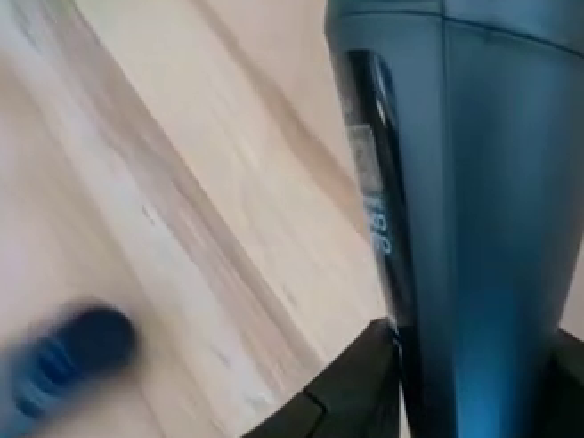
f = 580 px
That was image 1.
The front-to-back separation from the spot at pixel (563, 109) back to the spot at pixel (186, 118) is 17.2 cm.
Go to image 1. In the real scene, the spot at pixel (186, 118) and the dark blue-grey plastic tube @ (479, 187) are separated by 18.3 cm, point to point.
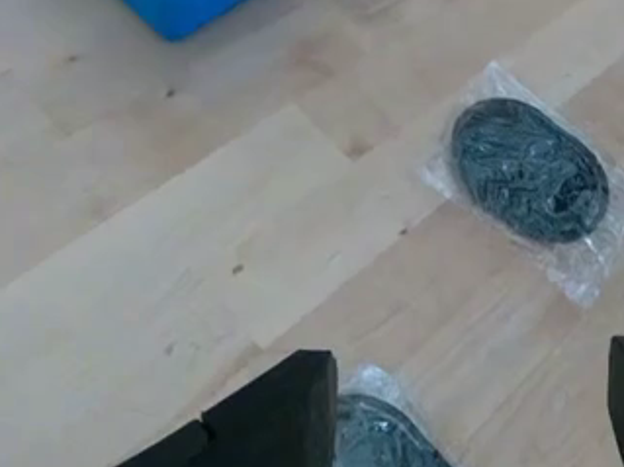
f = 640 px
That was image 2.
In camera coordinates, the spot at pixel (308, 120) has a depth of 34.3 cm.
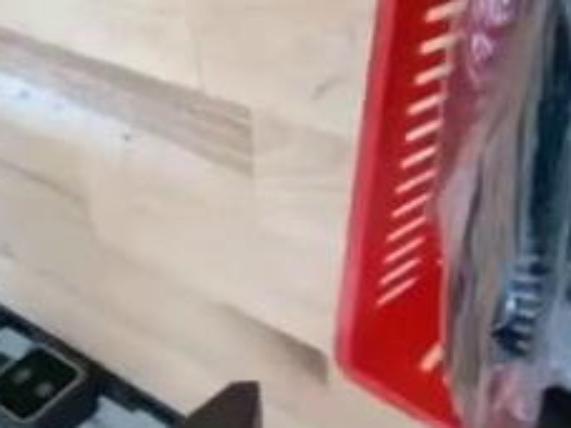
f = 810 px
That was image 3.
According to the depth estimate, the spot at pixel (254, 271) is 31.5 cm from the camera.
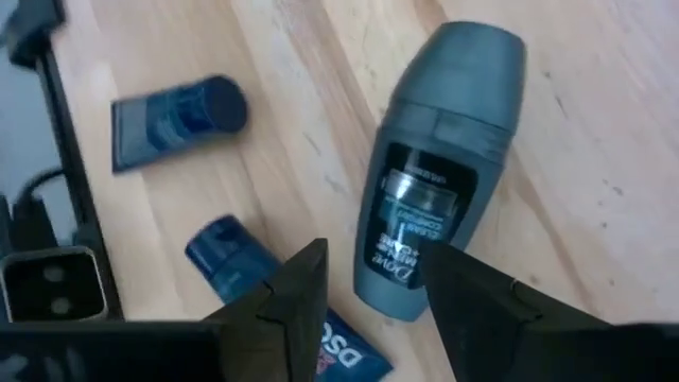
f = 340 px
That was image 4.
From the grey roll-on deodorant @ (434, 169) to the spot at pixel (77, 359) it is 9.9 cm.
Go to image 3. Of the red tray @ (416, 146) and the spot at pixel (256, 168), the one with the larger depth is the spot at pixel (256, 168).
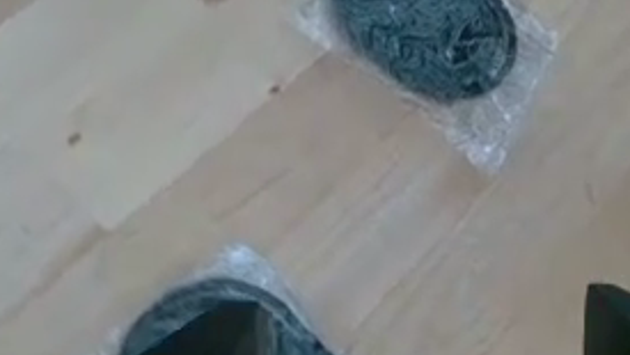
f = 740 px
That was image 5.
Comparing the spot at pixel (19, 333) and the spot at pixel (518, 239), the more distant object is the spot at pixel (518, 239).
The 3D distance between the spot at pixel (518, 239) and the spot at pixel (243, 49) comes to 14.7 cm.
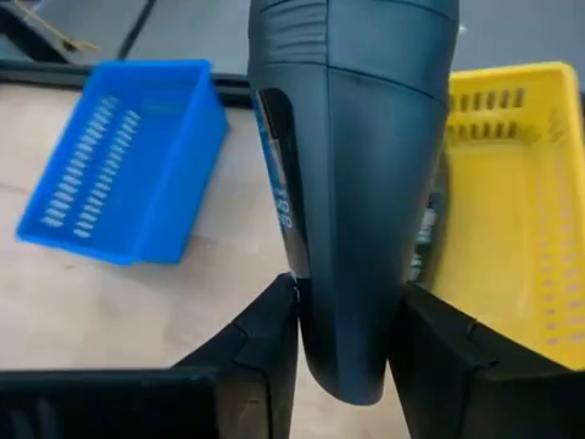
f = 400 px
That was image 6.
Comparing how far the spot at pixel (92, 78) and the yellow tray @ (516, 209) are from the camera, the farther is the spot at pixel (92, 78).
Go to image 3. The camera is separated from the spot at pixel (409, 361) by 20.6 cm.
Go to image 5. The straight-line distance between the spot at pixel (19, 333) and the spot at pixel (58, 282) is 2.2 cm.
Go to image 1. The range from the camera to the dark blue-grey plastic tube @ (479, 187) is 6.9 cm.
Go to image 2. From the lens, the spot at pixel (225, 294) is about 30.1 cm away.
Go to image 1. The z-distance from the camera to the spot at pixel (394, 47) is 6.9 cm.
